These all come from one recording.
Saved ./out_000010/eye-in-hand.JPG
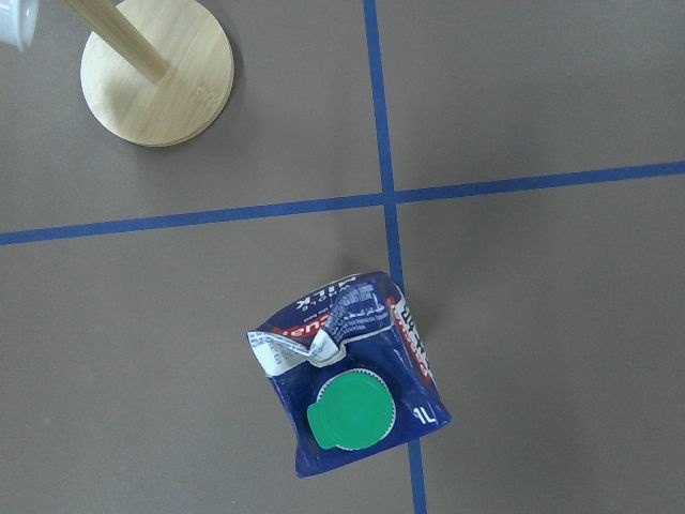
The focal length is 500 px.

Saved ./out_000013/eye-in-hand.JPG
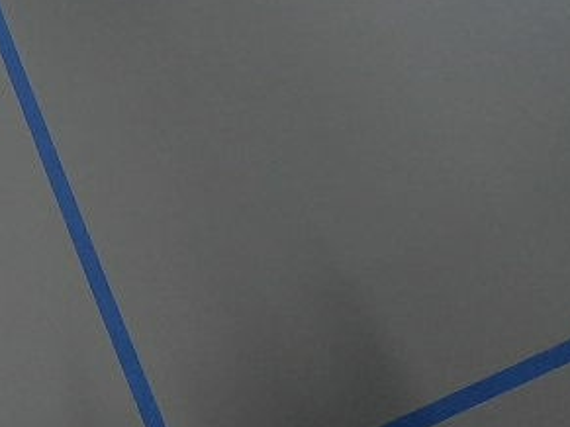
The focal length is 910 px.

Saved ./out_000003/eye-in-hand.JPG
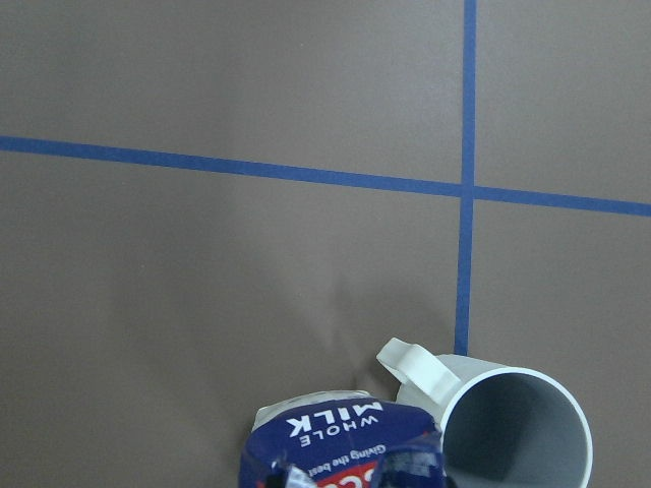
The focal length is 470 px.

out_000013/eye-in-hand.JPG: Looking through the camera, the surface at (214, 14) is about 0.549 m away.
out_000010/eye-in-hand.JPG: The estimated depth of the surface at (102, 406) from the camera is 0.416 m.
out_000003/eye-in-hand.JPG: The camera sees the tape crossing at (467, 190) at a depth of 0.354 m.
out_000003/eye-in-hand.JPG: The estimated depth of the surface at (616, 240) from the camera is 0.363 m.
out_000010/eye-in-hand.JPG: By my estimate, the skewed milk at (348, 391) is 0.209 m from the camera.
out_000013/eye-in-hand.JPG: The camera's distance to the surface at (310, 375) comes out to 0.481 m.
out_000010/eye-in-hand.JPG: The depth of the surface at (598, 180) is 0.396 m.
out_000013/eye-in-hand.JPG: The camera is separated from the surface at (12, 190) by 0.521 m.
